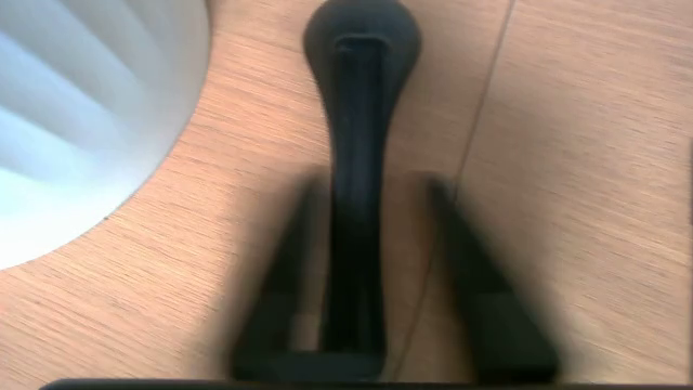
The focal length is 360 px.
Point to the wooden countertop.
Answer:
(573, 163)

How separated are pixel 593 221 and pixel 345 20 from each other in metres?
0.123

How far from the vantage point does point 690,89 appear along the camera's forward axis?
0.470 ft

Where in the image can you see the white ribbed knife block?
[75, 108]

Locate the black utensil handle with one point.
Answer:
(357, 119)

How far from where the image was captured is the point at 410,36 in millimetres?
147

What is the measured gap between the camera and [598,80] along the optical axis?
0.481ft

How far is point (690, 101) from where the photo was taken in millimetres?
142

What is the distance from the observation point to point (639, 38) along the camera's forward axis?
15.0 cm

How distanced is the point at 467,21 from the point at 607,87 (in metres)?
0.065

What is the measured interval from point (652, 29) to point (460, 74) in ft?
0.275

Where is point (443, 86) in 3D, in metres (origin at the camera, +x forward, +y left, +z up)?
(0.151, -0.042, 0.047)

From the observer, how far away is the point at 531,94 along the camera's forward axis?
0.482ft

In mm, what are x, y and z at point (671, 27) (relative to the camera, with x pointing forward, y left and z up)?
(149, -139, 72)

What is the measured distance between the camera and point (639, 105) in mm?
142

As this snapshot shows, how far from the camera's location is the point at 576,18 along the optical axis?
153 mm

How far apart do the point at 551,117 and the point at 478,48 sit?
4.3cm
